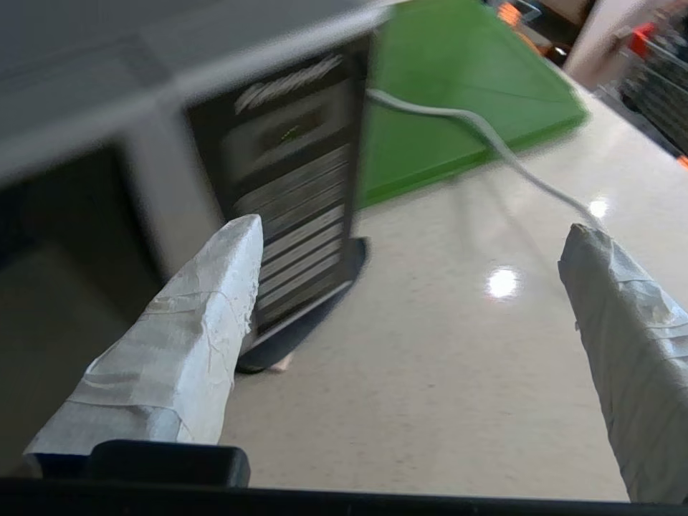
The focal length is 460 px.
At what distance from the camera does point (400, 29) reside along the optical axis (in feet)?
2.053

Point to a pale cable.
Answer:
[502, 147]

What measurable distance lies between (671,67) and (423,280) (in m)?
0.799

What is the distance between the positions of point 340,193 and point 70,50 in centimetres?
15.8

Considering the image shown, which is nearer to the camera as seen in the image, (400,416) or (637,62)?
(400,416)

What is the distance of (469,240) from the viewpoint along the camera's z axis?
1.564 ft

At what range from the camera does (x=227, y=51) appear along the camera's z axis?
6.67 inches

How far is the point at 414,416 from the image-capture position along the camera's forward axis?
388 mm

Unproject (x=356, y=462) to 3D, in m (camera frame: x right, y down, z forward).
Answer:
(0.010, 0.163, 0.366)

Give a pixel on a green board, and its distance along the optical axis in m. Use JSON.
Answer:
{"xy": [461, 94], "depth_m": 0.563}

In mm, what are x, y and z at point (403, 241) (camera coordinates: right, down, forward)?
(62, -17, 471)

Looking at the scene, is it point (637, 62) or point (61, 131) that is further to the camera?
point (637, 62)

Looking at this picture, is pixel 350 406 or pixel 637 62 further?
pixel 637 62

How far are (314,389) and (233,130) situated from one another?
0.849ft

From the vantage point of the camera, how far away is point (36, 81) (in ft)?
0.504

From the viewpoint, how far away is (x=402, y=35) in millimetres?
621

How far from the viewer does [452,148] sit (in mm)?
516

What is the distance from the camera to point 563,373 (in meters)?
0.413

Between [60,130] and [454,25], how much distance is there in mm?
614
